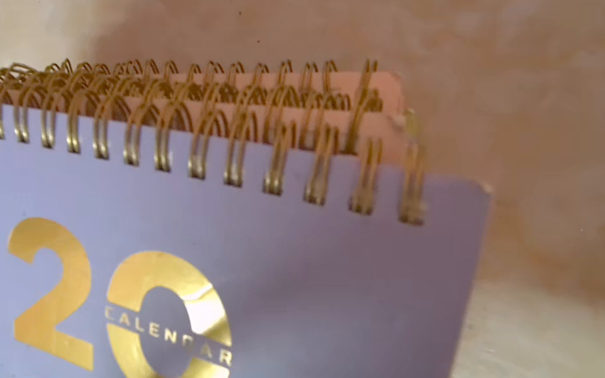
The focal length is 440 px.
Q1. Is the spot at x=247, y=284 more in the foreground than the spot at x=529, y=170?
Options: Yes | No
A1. Yes

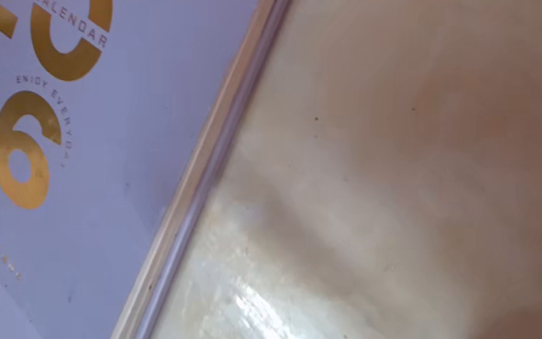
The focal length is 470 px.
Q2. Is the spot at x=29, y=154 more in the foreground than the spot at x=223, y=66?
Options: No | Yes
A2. No

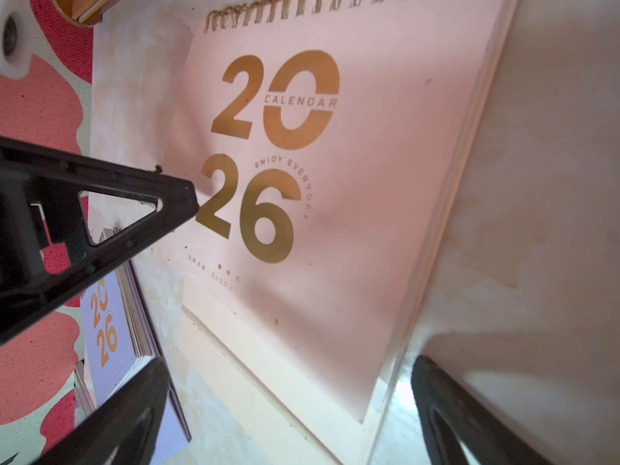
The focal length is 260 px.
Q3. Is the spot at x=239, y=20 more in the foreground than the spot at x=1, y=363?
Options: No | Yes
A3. Yes

